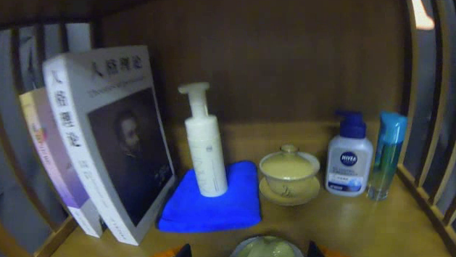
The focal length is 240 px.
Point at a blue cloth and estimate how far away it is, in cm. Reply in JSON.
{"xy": [197, 213], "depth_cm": 28.6}
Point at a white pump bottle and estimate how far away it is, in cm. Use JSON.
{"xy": [204, 136], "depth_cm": 29.3}
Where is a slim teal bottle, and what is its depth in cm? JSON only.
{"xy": [394, 121], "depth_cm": 24.8}
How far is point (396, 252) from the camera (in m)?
0.215
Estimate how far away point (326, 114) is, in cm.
35.9
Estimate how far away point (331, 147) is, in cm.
30.2
